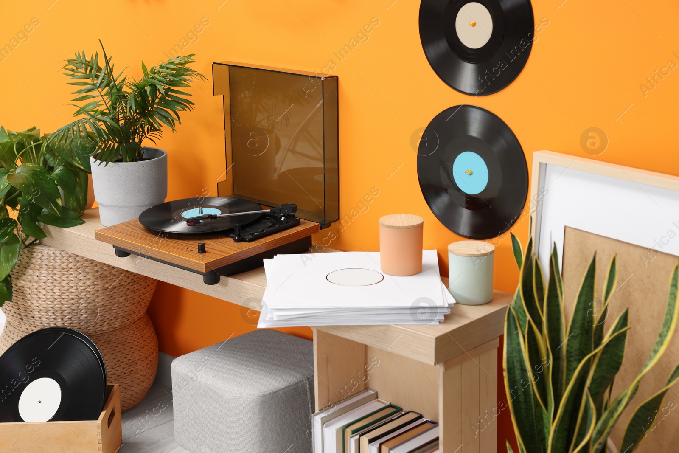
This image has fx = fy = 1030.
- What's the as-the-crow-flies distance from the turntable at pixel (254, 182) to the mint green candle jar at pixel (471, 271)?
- 0.6 meters
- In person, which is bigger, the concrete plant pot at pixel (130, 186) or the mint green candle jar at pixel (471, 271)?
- the concrete plant pot
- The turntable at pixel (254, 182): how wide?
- 0.4 meters
